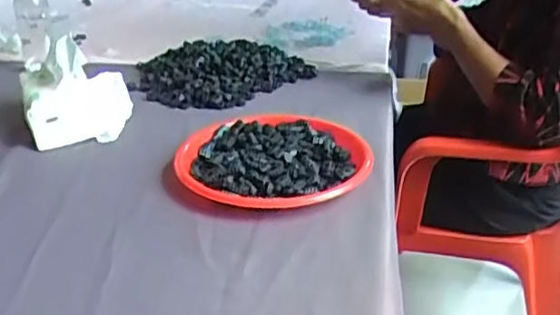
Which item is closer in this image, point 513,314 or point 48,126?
point 48,126

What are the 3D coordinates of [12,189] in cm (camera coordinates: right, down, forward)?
(-31.1, 3.7, 71.5)

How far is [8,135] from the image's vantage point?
838 mm

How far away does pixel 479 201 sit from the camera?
95.0cm

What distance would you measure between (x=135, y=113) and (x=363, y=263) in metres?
0.448

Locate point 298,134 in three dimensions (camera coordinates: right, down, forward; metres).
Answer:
(0.023, -0.029, 0.781)

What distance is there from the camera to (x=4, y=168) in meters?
0.754

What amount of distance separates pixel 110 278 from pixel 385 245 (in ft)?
0.903

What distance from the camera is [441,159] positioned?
0.875m

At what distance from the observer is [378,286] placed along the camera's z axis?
1.806 feet

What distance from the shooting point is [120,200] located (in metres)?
0.684

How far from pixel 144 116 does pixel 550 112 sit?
1.810 feet

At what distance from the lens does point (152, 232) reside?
628mm

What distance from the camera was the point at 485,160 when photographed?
0.869 meters

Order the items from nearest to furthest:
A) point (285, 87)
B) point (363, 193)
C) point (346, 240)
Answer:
point (346, 240) < point (363, 193) < point (285, 87)

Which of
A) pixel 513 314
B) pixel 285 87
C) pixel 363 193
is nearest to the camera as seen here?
pixel 363 193

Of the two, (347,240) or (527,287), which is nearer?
(347,240)

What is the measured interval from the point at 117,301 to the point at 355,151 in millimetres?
335

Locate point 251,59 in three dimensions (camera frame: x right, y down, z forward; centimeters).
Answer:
(-4.7, -16.5, 103.5)

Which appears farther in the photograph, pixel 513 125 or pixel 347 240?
pixel 513 125

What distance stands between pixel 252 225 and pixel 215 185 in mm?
74

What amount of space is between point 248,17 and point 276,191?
766 millimetres

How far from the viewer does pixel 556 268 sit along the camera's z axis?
3.327 ft
